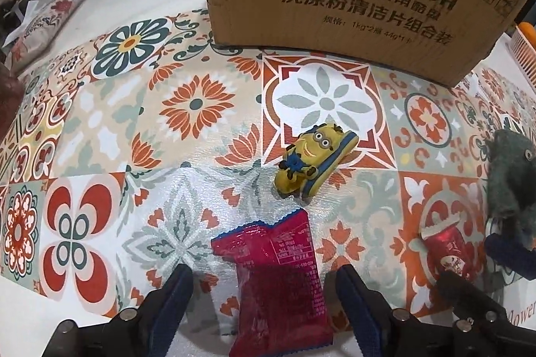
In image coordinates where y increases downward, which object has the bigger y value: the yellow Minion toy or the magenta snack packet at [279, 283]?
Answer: the magenta snack packet
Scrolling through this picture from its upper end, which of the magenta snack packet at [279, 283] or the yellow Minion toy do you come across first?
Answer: the yellow Minion toy
